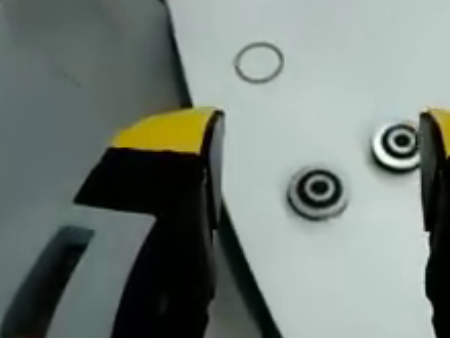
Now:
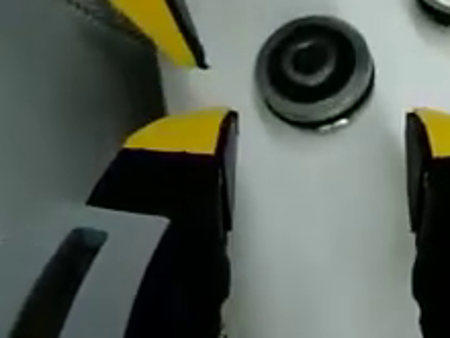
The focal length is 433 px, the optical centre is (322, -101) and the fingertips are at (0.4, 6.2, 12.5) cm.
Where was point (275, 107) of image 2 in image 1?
[298, 208]
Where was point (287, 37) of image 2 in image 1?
[307, 175]
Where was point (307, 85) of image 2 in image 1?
[319, 199]
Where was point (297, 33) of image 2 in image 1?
[313, 173]
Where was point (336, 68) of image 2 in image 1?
[334, 192]
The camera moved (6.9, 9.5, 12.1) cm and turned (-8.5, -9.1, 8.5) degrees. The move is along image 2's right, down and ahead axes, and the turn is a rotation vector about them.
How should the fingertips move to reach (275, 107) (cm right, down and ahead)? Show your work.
In image 1: (298, 208)
Lens distortion: too large to triangulate
Depth by eye: about 13.4 cm
Right of the camera: about -1.6 cm
Down from the camera: about 7.0 cm
Offset = (right, down, depth) - fingertips = (-1.6, 7.0, 13.4) - (0.4, 6.2, 12.5) = (-2.0, 0.8, 0.9) cm
Would closing now pinch that exact spot? maybe
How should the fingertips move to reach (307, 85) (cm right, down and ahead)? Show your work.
In image 1: (319, 199)
Lens distortion: too large to triangulate
Depth by eye: about 13.4 cm
Right of the camera: about -0.5 cm
Down from the camera: about 6.1 cm
Offset = (right, down, depth) - fingertips = (-0.5, 6.1, 13.4) - (0.4, 6.2, 12.5) = (-0.9, -0.1, 0.9) cm
Would closing now pinch that exact spot? maybe
